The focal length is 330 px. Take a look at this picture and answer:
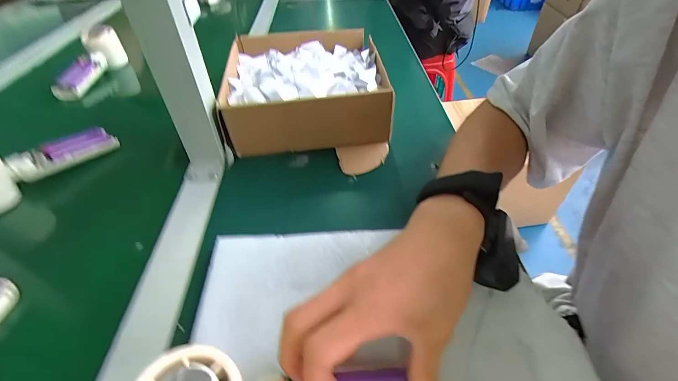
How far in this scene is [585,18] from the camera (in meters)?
0.230

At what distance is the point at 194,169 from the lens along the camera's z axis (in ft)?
1.306

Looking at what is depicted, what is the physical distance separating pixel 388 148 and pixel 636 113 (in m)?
0.232

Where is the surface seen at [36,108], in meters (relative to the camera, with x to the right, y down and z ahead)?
(-0.482, -0.131, 0.526)

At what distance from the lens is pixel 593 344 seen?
26.8cm

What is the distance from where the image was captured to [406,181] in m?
0.383

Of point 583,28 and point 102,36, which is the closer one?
point 583,28

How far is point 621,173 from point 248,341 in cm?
31.5

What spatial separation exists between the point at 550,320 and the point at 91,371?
66.6 centimetres

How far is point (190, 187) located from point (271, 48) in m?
0.253

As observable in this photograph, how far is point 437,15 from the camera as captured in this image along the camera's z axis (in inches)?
46.31

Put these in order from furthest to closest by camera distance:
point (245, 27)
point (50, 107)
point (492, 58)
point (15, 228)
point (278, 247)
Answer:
point (492, 58) → point (245, 27) → point (50, 107) → point (15, 228) → point (278, 247)

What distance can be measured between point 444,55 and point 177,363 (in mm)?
1399

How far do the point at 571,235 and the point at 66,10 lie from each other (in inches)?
72.52

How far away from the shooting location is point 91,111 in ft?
1.849

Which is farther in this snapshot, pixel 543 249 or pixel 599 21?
pixel 543 249

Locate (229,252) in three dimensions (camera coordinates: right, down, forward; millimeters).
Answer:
(-99, 56, 299)

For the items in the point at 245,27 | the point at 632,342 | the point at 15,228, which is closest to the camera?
the point at 632,342

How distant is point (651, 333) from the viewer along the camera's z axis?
19.4 cm

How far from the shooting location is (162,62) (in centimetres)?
31.5

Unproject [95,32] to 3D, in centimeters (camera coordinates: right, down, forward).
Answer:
(-43.1, -27.9, 58.4)

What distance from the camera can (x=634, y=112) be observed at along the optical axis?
229 mm

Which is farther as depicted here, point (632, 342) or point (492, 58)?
point (492, 58)
